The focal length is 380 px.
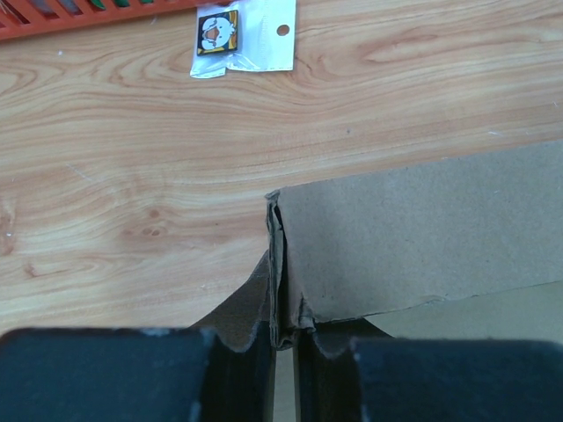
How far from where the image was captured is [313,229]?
0.08 meters

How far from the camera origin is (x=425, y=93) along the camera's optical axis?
8.88 inches

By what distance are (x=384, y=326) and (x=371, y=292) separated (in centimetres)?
14.1

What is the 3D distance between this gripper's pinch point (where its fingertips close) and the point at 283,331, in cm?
6.3

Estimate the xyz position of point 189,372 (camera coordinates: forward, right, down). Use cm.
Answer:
(3.1, -0.8, 1.3)

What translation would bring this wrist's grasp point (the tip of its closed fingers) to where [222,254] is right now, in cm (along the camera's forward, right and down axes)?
(6.5, -3.5, 0.6)

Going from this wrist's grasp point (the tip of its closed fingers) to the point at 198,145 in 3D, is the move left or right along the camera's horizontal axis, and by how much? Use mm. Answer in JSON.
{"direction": "left", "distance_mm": 51}

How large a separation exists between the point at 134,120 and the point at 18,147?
0.07 metres

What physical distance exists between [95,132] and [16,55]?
80 mm

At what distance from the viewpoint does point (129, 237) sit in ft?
0.72

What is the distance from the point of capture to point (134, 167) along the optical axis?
0.748 ft

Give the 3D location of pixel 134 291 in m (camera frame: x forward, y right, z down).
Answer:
(0.213, -0.082, 0.045)

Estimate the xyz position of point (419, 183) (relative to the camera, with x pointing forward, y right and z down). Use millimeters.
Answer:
(77, 28, -6)

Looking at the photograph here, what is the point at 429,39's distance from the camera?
0.23m

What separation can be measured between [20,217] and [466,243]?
244 mm

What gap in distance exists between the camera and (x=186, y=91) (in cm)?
23.6

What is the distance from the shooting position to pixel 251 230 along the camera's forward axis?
0.707 feet

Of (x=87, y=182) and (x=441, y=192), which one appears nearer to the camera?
(x=441, y=192)

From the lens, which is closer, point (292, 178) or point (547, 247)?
point (547, 247)

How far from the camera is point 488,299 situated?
7.84 inches

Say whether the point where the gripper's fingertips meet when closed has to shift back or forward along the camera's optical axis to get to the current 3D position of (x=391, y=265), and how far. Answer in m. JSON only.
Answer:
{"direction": "back", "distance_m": 0.076}

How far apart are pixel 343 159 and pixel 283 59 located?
69 millimetres

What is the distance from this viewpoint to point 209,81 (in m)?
0.24

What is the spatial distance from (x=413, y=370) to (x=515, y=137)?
0.756 ft

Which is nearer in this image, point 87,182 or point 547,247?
point 547,247
